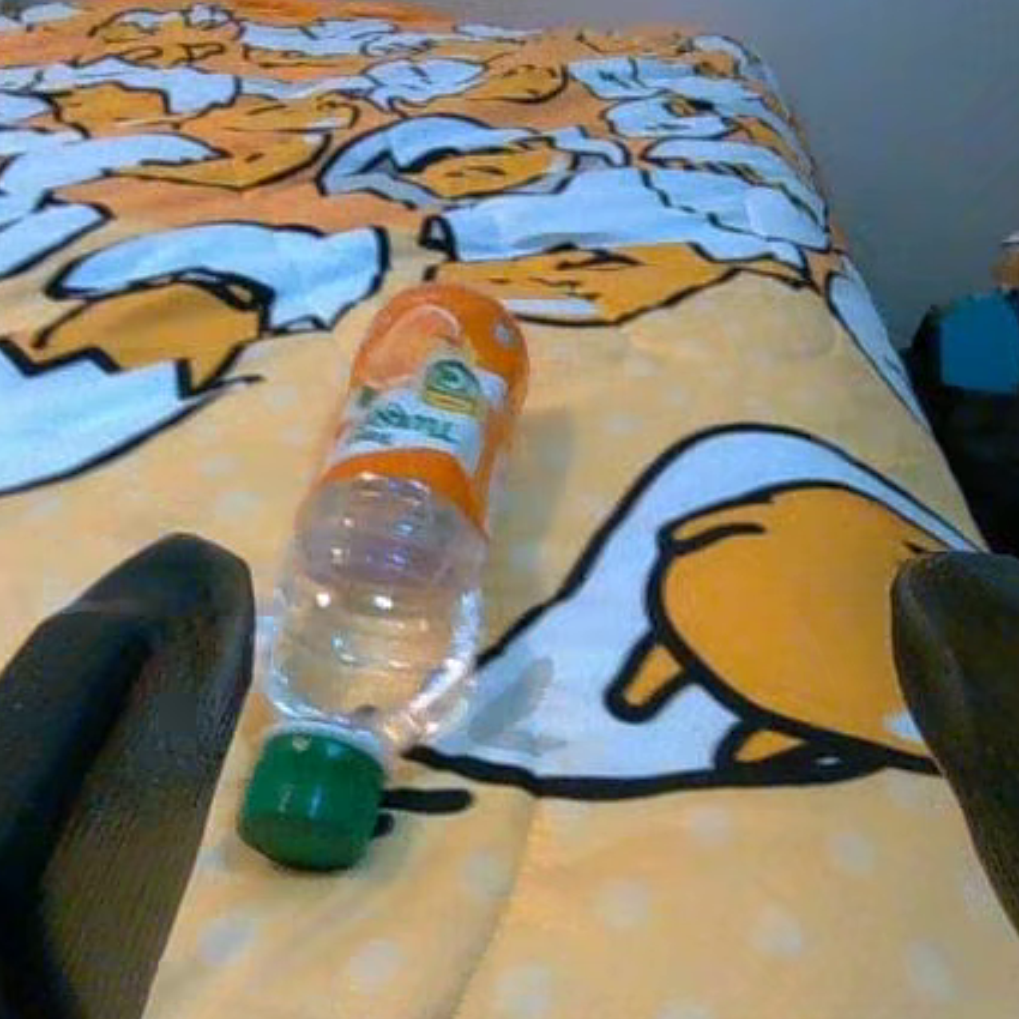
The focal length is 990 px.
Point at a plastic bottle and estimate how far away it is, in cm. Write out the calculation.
Pixel: (404, 535)
Endpoints: (283, 559), (484, 596)
Apparent size = √((484 - 283)² + (596 - 559)²) = 204 px
True size ≈ 5.3 cm
Depth = focal length × true size / apparent size = 990 × 5.3 / 204 = 25.7 cm
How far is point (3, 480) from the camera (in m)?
0.310
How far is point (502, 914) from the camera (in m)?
0.198
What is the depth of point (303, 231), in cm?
48.8
